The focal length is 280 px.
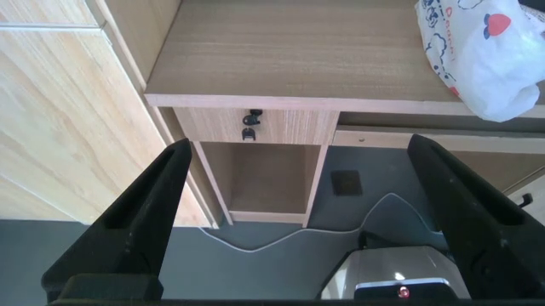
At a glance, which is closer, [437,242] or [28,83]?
[28,83]

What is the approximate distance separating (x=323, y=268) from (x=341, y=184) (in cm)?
33.7

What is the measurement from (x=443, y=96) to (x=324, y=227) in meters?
0.702

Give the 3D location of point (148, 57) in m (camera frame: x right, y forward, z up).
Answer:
(-0.203, 0.449, 0.168)

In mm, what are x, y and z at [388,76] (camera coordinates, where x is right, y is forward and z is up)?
(186, 463, 140)

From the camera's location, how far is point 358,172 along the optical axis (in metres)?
1.163

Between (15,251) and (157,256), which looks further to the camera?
(15,251)

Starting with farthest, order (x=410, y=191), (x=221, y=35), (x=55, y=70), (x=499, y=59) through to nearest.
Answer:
(x=410, y=191) → (x=221, y=35) → (x=55, y=70) → (x=499, y=59)

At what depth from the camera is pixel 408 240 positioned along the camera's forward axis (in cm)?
103.1

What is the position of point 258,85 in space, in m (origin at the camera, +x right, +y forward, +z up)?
(-0.026, 0.445, 0.121)

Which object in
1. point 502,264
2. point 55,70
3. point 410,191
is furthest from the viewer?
point 410,191

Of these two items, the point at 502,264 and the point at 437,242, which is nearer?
the point at 502,264

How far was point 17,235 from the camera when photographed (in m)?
1.048

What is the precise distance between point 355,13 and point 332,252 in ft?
2.490

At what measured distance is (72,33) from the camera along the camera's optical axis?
13.90 inches

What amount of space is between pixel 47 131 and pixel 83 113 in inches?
4.47

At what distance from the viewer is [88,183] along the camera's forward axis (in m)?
0.699

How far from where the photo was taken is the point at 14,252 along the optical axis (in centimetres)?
101.3

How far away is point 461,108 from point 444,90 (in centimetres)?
3.9

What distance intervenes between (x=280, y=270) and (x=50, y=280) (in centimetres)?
96.6

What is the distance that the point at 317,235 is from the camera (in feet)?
3.379

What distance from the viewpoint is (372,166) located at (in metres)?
1.181

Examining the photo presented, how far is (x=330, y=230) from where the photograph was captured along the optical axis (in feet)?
3.417
